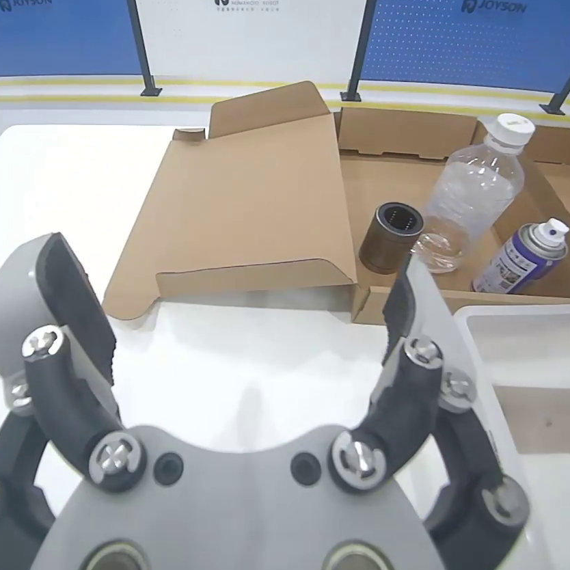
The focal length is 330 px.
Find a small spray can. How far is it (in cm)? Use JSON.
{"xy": [536, 247], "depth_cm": 28.1}
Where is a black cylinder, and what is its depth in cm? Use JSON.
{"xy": [396, 224], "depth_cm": 35.7}
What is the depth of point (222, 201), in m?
0.427
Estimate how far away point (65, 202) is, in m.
0.475
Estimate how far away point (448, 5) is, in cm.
188.6
